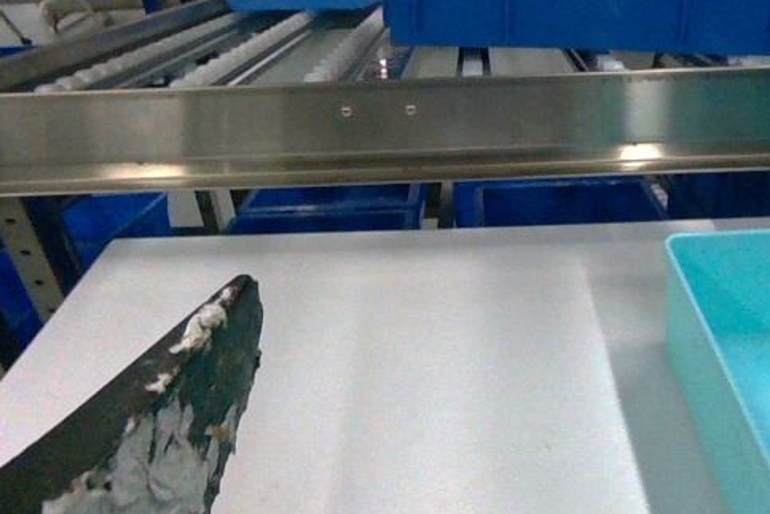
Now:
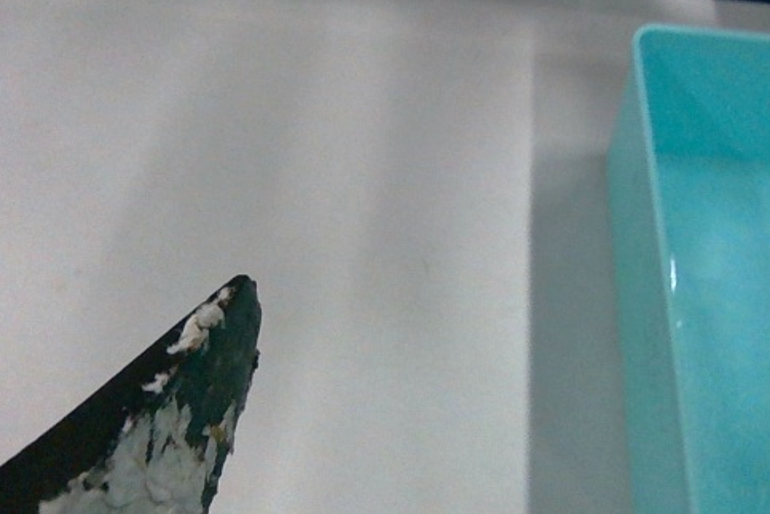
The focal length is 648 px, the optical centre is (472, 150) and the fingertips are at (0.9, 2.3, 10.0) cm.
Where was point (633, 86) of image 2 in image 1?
[676, 278]
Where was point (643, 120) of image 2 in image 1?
[691, 301]
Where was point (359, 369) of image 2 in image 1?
out of view
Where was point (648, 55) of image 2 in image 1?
[679, 255]
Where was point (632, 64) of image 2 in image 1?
[669, 263]
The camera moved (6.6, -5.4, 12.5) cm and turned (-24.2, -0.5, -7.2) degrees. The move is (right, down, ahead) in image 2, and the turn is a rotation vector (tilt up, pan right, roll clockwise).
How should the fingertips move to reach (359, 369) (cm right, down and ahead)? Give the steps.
In image 1: out of view, so can't triangulate
Depth ~ 31.0 cm
Right of the camera = (x - centre x) * depth / focal length = (359 - 472) * 31.0 / 648 = -5.4 cm
Down from the camera = (y - centre y) * depth / focal length = (369 - 150) * 31.0 / 648 = 10.5 cm
Offset = (right, down, depth) - fingertips = (-5.4, 10.5, 31.0) - (0.9, 2.3, 10.0) = (-6.3, 8.2, 21.0) cm
Would closing now pinch that exact spot? no
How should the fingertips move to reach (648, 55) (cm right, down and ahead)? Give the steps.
In image 1: (679, 255)
Lens distortion: small
With the camera's turn undone = (679, 255) rotated by (24.2, 0.5, 7.2) degrees = (691, 4)
Shift in y = 4 - 55 = -51 px
Pixels from centre = 4 - 150 = -146 px
Depth = (focal length * move down - pixels from centre * move ahead) / shift = (648 * (-5.4) - (-146) * 12.5) / (-51) = (-3499.2 - (-1825)) / (-51) = -1674.2 / (-51) = 32.8 cm
Right of the camera = (x - centre x) * depth / focal length = (648 - 472) * 32.8 / 648 = 8.9 cm
Down from the camera = (y - centre y) * depth / focal length = (55 - 150) * 32.8 / 648 = -4.8 cm
Offset = (right, down, depth) - fingertips = (8.9, -4.8, 32.8) - (0.9, 2.3, 10.0) = (8.0, -7.1, 22.8) cm
Would closing now pinch that exact spot? no
